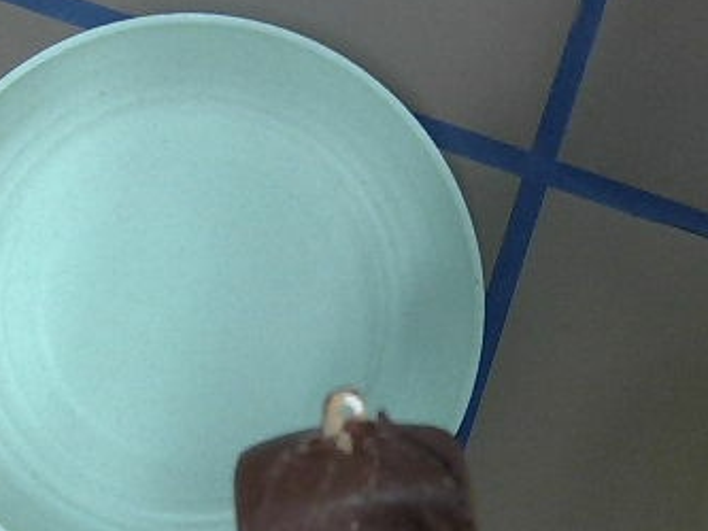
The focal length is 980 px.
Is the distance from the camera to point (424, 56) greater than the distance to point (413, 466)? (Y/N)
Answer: Y.
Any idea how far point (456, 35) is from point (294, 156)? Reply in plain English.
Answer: approx 75 mm
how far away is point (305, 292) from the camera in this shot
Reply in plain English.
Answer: It's roughly 356 mm from the lens.
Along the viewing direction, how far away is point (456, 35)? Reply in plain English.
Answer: Around 370 mm.
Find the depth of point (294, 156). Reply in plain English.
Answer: Somewhere near 357 mm.
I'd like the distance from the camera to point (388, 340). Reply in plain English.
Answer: I'd say 358 mm.
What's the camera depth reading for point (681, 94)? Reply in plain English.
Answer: It's roughly 382 mm from the lens.
